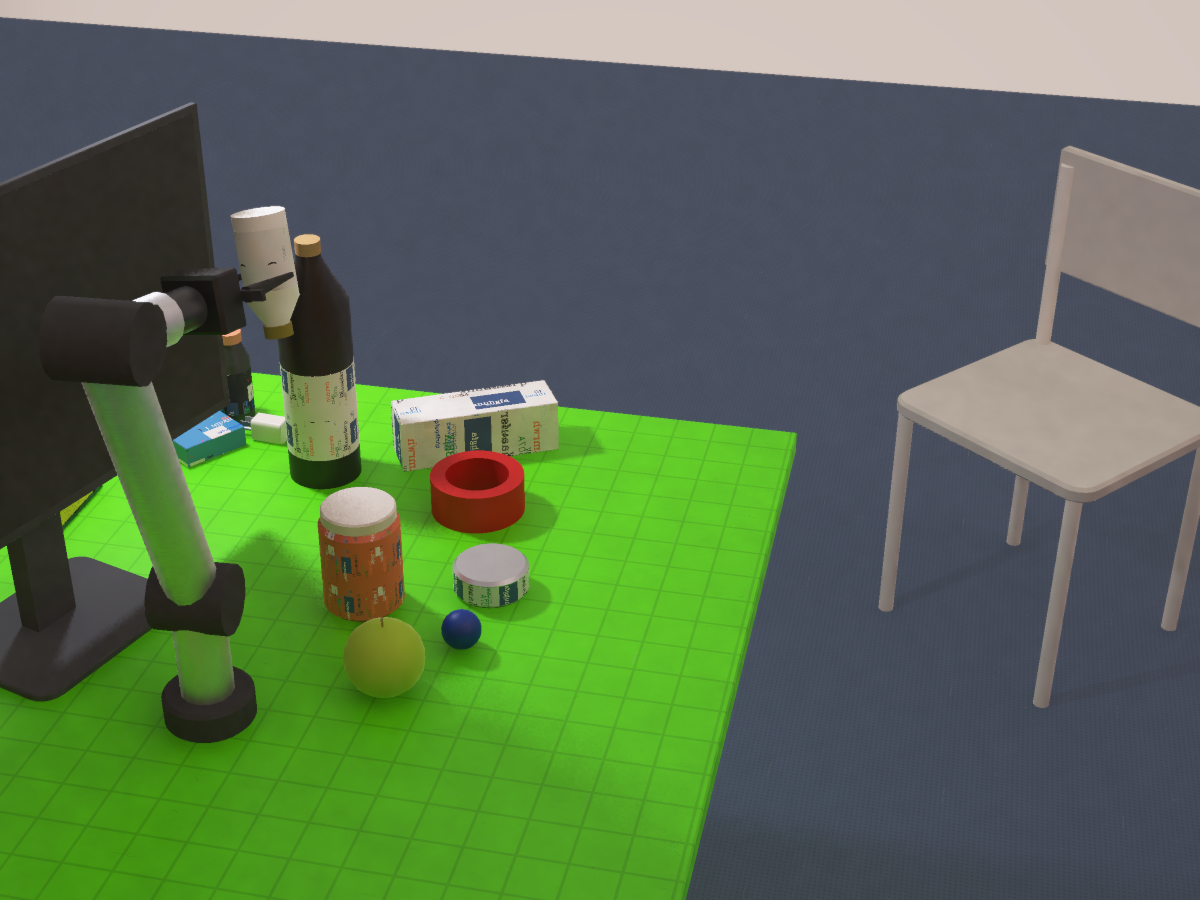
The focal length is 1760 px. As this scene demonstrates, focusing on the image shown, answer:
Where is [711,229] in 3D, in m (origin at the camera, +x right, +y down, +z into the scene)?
(0.320, -0.633, 5.062)

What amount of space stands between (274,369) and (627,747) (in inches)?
107.20

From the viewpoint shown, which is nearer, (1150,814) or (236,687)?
(236,687)

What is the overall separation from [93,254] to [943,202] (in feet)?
12.561

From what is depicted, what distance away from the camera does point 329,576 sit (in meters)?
1.892

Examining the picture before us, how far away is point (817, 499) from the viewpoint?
3776mm

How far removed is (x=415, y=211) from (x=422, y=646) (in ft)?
11.519

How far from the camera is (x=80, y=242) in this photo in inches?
69.65

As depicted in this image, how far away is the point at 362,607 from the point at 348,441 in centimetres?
30.6

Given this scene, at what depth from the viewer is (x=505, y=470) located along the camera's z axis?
2.114m

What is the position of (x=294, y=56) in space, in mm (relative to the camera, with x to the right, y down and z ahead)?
(-1118, -1439, 6446)

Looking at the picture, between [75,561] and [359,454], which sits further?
[359,454]

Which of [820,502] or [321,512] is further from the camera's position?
[820,502]

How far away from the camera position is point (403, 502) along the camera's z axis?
2.129 metres

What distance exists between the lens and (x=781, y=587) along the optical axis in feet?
11.434

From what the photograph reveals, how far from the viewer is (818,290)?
4704mm

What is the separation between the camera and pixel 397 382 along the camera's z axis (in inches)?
166.51
